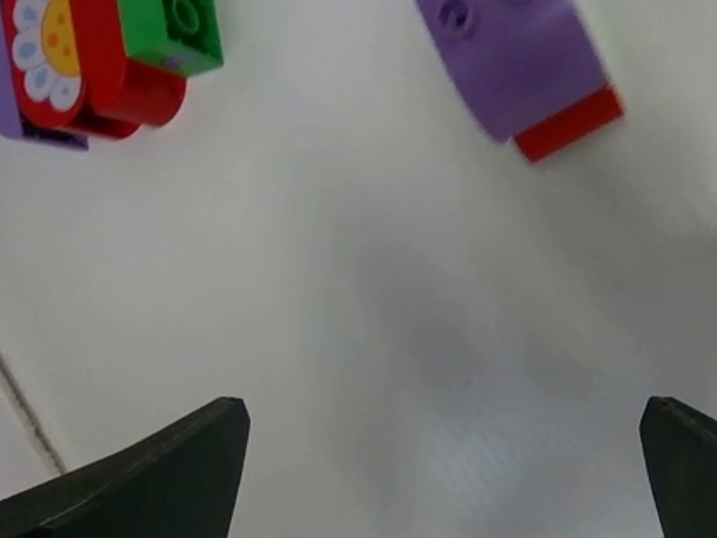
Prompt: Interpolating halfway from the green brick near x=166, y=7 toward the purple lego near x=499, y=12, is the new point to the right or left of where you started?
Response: right

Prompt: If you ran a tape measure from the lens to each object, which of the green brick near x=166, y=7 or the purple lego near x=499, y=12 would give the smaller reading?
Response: the purple lego

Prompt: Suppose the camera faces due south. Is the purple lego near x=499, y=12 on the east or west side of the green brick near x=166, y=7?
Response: west

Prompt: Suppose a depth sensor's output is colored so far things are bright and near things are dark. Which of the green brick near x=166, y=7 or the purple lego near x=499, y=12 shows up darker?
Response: the purple lego

